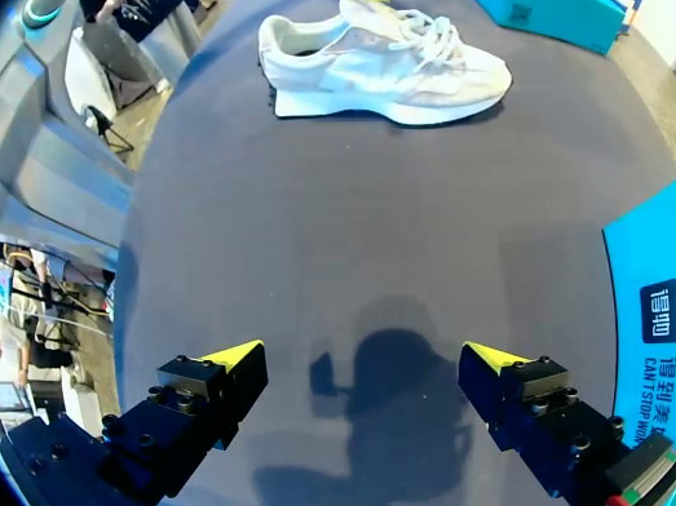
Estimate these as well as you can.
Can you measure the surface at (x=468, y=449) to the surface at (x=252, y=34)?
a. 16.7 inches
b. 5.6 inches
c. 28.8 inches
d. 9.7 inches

c. 28.8 inches

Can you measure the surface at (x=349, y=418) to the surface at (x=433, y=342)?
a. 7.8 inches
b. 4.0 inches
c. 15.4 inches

b. 4.0 inches

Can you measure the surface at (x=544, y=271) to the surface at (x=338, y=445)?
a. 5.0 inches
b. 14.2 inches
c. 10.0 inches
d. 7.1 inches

c. 10.0 inches

